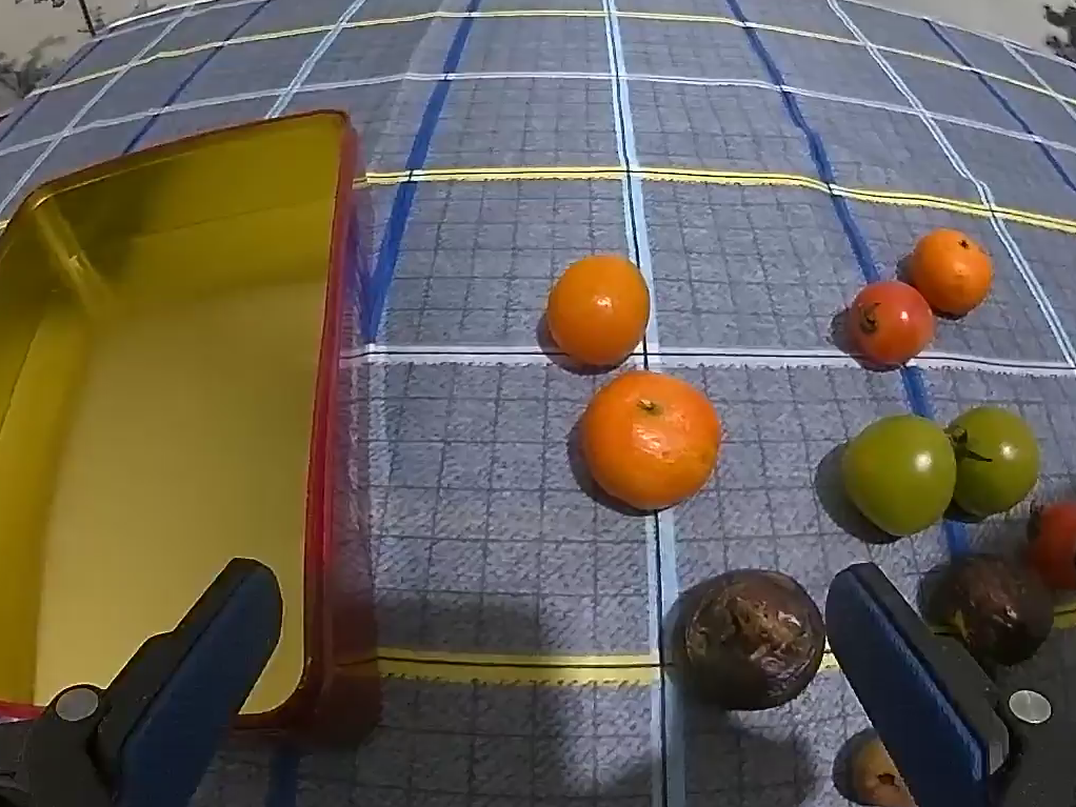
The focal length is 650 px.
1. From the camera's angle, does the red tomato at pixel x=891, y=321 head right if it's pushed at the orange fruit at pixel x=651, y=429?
no
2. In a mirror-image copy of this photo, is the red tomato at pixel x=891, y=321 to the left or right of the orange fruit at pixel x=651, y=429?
left
